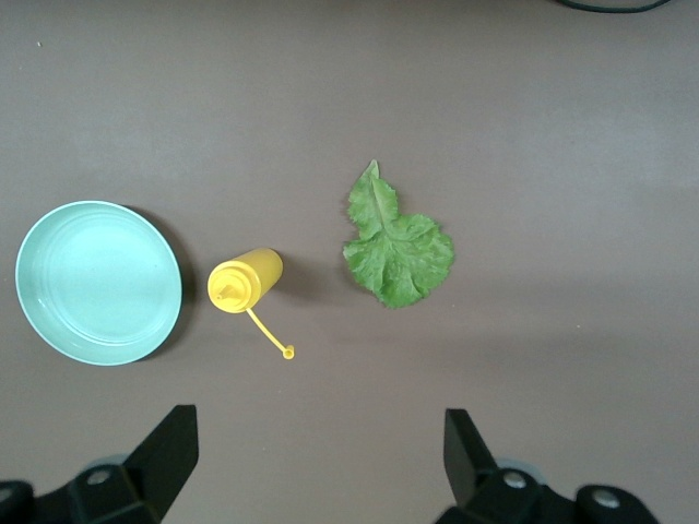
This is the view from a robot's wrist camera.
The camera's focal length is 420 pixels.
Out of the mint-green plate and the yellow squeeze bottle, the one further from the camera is the mint-green plate.
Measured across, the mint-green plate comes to 19.7 cm.
